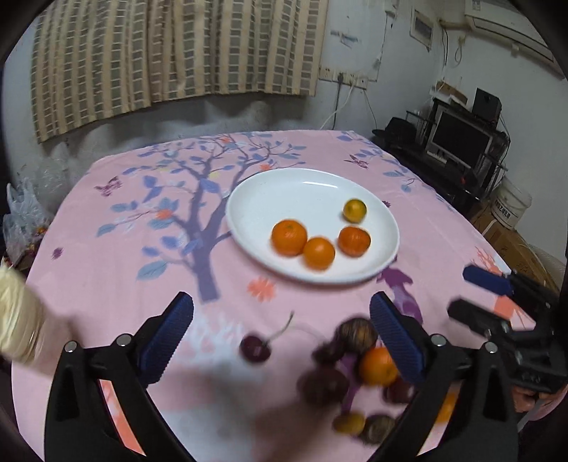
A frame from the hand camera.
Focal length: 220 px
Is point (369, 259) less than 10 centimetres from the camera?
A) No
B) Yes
A)
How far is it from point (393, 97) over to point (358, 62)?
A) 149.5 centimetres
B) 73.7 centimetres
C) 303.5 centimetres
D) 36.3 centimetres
D)
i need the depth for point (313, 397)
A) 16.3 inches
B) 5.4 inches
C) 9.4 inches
B)
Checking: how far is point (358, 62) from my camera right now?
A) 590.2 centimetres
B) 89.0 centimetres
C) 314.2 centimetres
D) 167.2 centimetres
B)
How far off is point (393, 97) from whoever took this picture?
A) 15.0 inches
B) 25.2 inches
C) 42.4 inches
C)
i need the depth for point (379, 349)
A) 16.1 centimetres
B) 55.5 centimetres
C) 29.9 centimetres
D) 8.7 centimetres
A)
